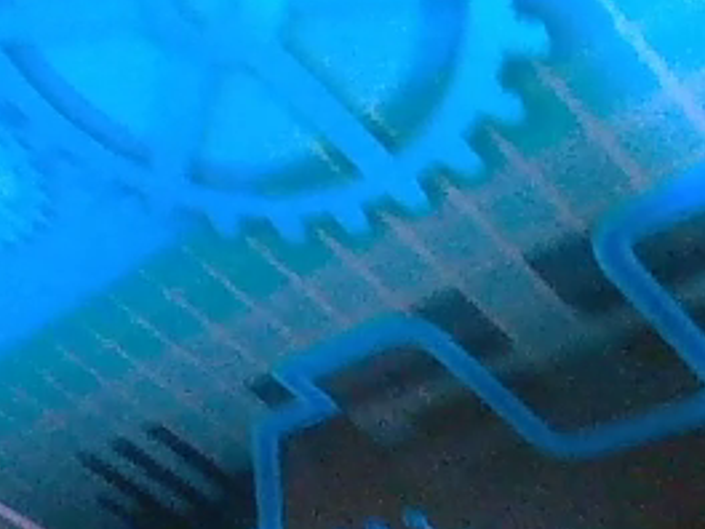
[request] Seen from the camera, which is farther off, pixel column 113, row 439 or pixel column 428, row 394?
[reply] pixel column 113, row 439
[request] Could you estimate how far pixel column 140, row 426 is from the camera? Give it in m. No need to be exact.
[reply] 0.72
[request] From the viewpoint of this shot, is pixel column 129, row 81 under 0.2 m away? Reply YES or NO.
[reply] NO
[request] Tell me how far into the scene pixel column 500, row 415 sits, measured from the camera. Give it in m. No need to be exact.
[reply] 0.61
